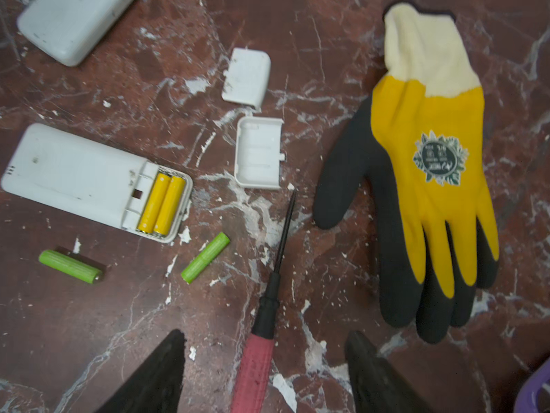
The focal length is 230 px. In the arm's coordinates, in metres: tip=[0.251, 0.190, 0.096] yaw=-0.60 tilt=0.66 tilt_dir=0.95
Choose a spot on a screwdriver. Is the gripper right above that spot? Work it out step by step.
Screwdriver: at (258, 350)
Where the gripper would land: (258, 303)
Offset right in the picture ≈ 0.000 m
Offset up in the picture ≈ -0.027 m
Picture right, in the arm's axes = (cos(yaw), sin(yaw)) = (cos(-0.60), sin(-0.60)) = (0.825, -0.565)
Picture up, in the arm's axes = (-sin(yaw), cos(yaw)) = (0.565, 0.825)
Move = offset right × picture right + offset up × picture up = 0.000 × (0.825, -0.565) + (-0.027) × (0.565, 0.825) = (-0.015, -0.022) m
New position = tip + move = (0.251, 0.190) + (-0.015, -0.022) = (0.236, 0.168) m
Distance to move = √((-0.015)² + (-0.022)²) = 0.027 m
Lined up (within 0.02 m)? 0.027 ≥ 0.02, so no
